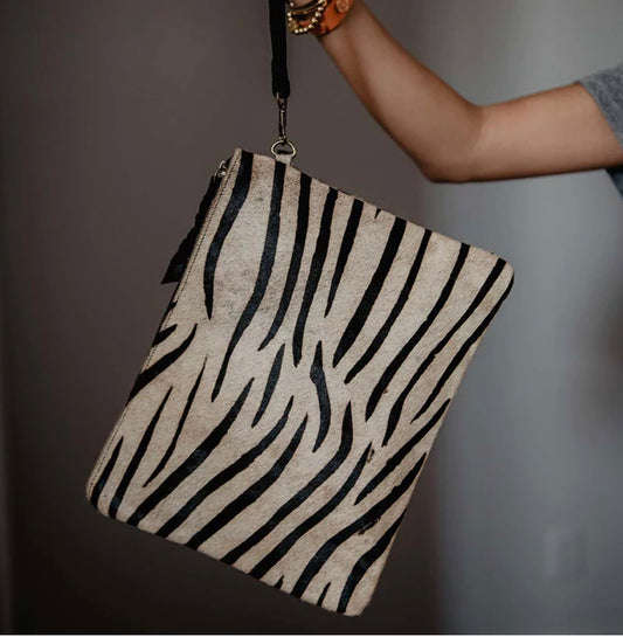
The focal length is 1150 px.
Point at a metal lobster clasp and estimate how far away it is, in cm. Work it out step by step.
Position in the image: (283, 142)
Opposite edges: (277, 94), (285, 163)
Size in the image = sqrt((285 - 277)^2 + (163 - 94)^2) = 69 px
Physical size ≈ 5.4 cm
Depth = focal length * physical size / size in the image = 1150 * 5.4 / 69 = 90.0 cm
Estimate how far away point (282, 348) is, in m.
0.86
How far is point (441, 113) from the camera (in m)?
0.88
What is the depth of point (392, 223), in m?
0.88
